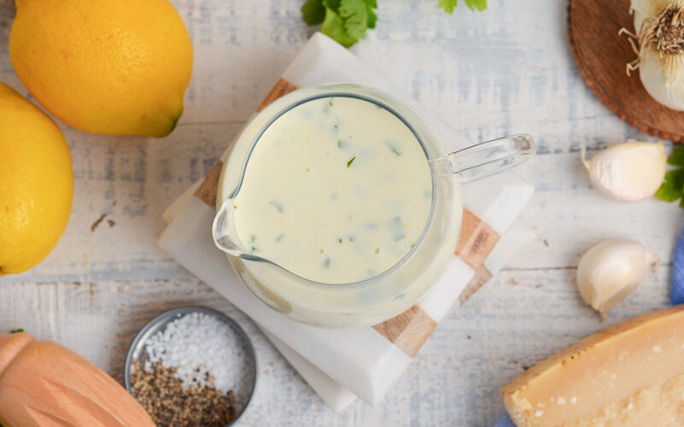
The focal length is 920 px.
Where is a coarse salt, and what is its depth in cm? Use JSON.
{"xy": [199, 351], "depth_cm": 44.2}
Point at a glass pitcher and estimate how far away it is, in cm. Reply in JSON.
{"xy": [405, 271], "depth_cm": 33.8}
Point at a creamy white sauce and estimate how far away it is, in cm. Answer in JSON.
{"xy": [335, 190], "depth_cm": 34.0}
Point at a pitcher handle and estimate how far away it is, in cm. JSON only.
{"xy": [491, 157], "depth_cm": 34.2}
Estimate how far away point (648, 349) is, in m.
0.420
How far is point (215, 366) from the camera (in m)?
0.442
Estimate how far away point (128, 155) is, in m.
0.457
